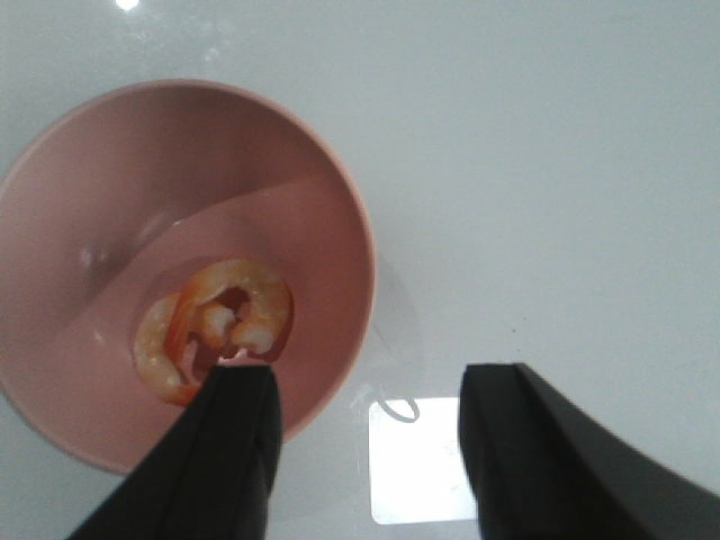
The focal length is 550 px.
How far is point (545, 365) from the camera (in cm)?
25.7
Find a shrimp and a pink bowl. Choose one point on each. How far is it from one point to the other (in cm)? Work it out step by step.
Shrimp: pixel (255, 332), depth ≈ 22.9 cm
Pink bowl: pixel (163, 179), depth ≈ 23.0 cm
Difference in the image plane ≈ 7.4 cm
Depth difference = 23.0 − 22.9 = 0.1 cm
Total distance = √(difference in the image plane² + depth difference²) = √(7.4² + 0.1²) = 7.4 cm
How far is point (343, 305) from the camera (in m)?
0.206
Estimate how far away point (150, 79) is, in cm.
25.7
